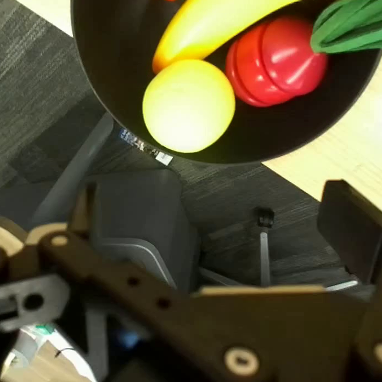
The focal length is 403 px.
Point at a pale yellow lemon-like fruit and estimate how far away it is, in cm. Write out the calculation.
Location: (188, 106)
Opposite edges: (154, 139), (222, 71)
Size in the image = √((222 - 154)² + (139 - 71)²) = 96 px
Actual size ≈ 6.4 cm
Distance = focal length × actual size / size in the image = 403 × 6.4 / 96 = 26.9 cm
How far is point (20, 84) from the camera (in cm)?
131.9
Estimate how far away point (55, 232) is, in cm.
11.4
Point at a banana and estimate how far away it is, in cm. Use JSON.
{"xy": [229, 17], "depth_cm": 24.4}
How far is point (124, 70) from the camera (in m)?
0.29
